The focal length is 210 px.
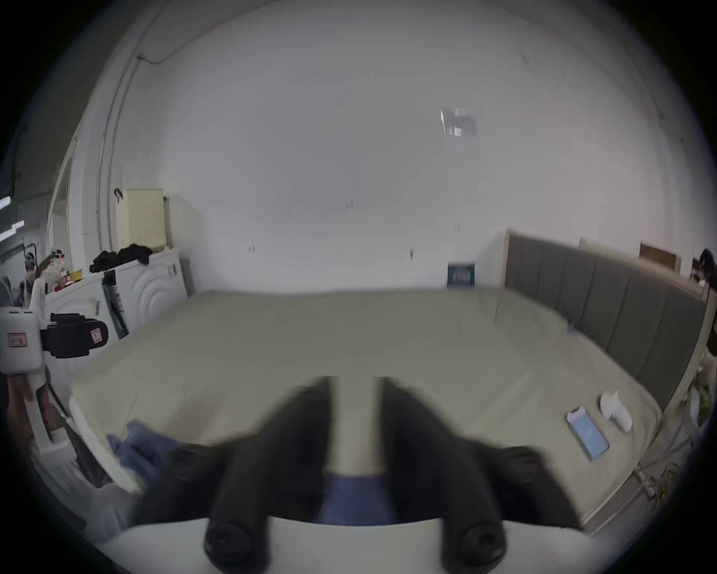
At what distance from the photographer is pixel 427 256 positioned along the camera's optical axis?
3.830ft

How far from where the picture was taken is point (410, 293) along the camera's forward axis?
3.535 ft

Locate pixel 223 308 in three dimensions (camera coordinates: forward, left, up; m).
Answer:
(0.961, 0.701, -0.109)

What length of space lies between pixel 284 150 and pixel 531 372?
149.9cm

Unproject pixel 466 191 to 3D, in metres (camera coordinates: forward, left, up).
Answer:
(1.032, -0.617, 0.547)

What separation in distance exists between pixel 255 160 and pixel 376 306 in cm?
112.0

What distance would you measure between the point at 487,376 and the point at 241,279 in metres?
1.432

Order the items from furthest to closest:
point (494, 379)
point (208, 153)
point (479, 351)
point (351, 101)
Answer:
point (208, 153), point (351, 101), point (479, 351), point (494, 379)

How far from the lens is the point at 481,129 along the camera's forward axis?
89.4 centimetres

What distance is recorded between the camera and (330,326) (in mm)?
762

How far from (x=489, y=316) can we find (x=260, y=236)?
4.221ft

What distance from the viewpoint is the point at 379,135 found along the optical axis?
0.976 meters

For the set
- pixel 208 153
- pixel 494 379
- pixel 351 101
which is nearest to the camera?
pixel 494 379

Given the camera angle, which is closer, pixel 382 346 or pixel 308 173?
pixel 382 346

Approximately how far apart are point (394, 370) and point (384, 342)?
0.143 m

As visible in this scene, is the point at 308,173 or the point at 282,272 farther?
the point at 282,272

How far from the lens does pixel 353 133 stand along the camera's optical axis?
3.220 ft

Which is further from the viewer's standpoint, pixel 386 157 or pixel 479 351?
pixel 386 157

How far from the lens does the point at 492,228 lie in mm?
1079

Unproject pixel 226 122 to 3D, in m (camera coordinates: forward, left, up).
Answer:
(0.965, 0.897, 1.118)

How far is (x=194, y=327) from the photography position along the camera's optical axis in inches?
29.63

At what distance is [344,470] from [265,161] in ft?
4.680

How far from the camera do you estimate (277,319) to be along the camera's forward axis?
83.3cm
